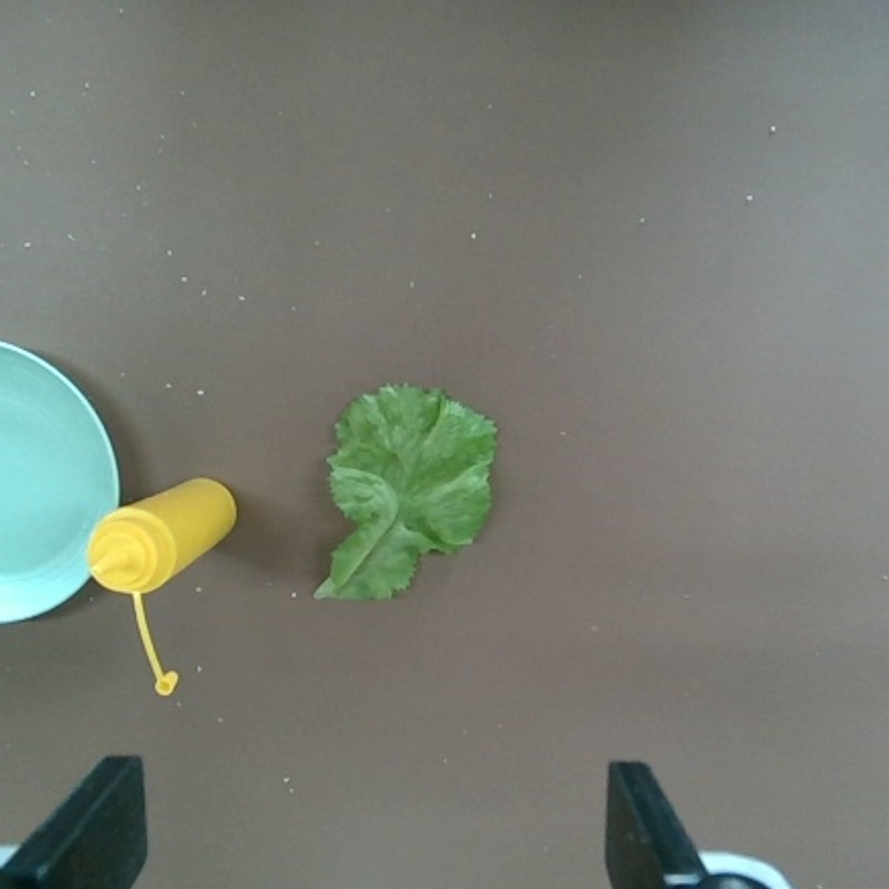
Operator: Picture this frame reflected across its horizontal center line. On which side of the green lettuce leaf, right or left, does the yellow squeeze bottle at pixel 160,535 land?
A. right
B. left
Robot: B.
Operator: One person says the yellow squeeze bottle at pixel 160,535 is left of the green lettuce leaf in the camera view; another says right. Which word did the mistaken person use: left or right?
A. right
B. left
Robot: A.
